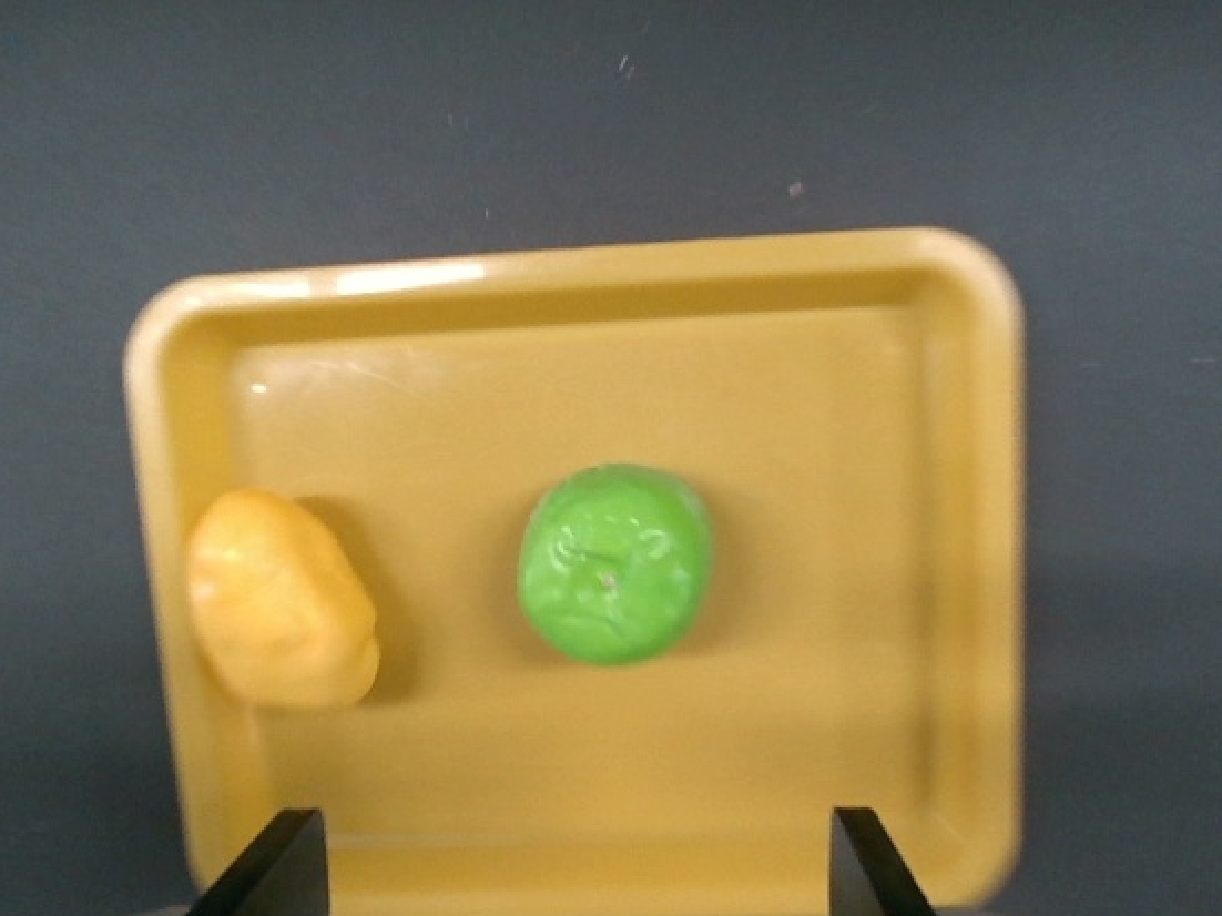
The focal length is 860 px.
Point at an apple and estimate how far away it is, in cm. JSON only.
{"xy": [615, 564], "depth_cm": 27.9}
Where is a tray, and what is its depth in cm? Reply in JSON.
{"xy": [879, 442], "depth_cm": 33.2}
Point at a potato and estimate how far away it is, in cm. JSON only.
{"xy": [282, 599], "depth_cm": 30.4}
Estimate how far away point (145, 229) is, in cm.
33.5
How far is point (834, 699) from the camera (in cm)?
34.7
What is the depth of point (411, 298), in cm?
31.6
